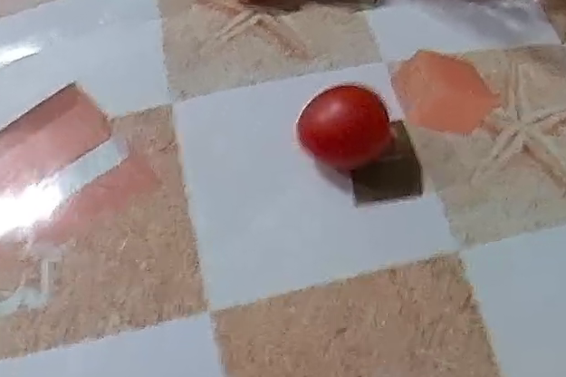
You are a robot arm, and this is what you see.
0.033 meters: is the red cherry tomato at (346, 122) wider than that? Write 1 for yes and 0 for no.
0
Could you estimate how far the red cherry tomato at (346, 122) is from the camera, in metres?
0.135
